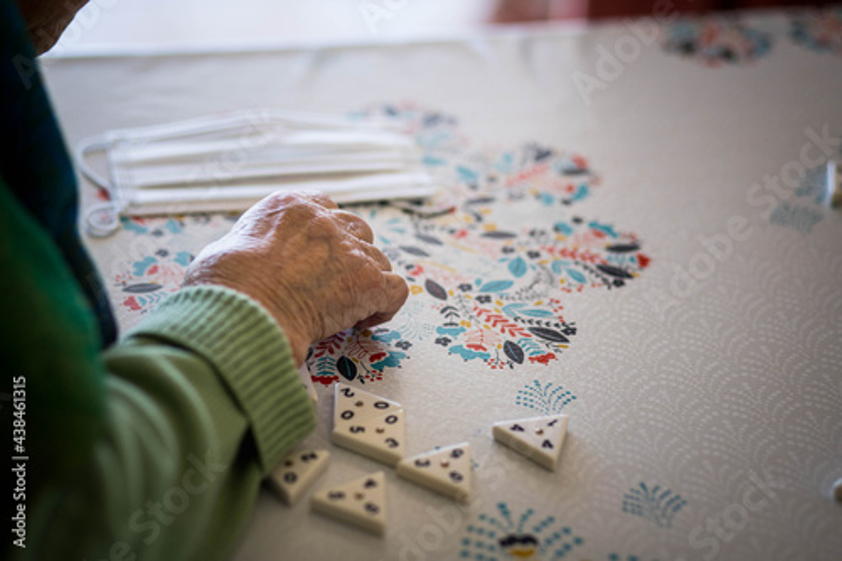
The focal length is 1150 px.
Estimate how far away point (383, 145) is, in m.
0.711
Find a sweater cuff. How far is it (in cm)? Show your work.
Location: (241, 361)
Endpoints: (181, 290), (303, 437)
Size in the image = √((303 - 181)² + (437 - 290)²) = 191 px
Real size ≈ 8.2 cm
Depth = focal length · real size / size in the image = 1150 · 8.2 / 191 = 49.4 cm
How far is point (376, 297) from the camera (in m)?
0.553
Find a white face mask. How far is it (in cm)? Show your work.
Location: (248, 164)
Endpoints: (83, 174), (420, 154)
Size in the image = √((420 - 83)² + (174 - 154)²) = 338 px
Real size ≈ 20.2 cm
Depth = focal length · real size / size in the image = 1150 · 20.2 / 338 = 68.7 cm
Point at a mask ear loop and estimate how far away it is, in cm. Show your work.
Location: (100, 211)
Endpoints: (88, 138), (106, 236)
Size in the image = √((106 - 88)² + (236 - 138)²) = 100 px
Real size ≈ 5.6 cm
Depth = focal length · real size / size in the image = 1150 · 5.6 / 100 = 64.4 cm
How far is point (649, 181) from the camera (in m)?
0.706
